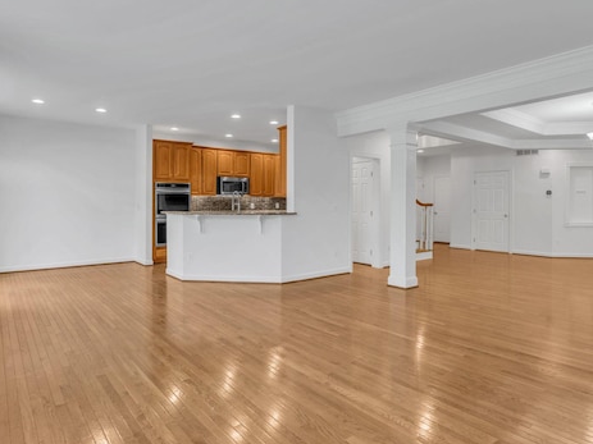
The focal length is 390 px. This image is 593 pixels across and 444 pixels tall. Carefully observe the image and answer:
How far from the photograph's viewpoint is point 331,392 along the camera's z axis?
2.58 m

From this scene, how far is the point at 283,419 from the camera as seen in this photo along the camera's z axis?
88.3 inches

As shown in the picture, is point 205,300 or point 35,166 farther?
point 35,166

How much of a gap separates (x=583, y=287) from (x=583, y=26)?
13.6 ft

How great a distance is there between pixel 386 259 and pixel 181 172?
4569 millimetres

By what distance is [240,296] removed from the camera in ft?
16.6

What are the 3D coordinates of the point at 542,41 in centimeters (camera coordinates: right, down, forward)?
(223, -166, 367)

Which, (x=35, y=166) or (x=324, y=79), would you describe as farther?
(x=35, y=166)

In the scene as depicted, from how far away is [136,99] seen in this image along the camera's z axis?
5.41m

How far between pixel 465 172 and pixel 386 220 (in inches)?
162

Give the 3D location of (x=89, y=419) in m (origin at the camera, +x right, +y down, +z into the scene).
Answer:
(-1.19, 1.12, 2.15)

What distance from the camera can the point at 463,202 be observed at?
1041 centimetres

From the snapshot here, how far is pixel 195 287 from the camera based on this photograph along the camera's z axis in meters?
5.49

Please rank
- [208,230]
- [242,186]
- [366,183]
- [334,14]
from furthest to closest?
1. [242,186]
2. [366,183]
3. [208,230]
4. [334,14]

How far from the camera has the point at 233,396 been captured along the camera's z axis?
8.11 feet

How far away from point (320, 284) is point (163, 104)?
12.0 feet

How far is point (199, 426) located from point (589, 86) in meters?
4.56

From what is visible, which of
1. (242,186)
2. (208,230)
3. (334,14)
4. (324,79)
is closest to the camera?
(334,14)

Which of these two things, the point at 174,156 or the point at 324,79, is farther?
the point at 174,156

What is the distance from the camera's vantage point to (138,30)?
320 cm

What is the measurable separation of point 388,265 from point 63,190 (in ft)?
20.8

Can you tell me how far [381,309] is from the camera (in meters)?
4.64

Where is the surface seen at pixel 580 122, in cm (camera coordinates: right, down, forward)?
(556, -198, 803)
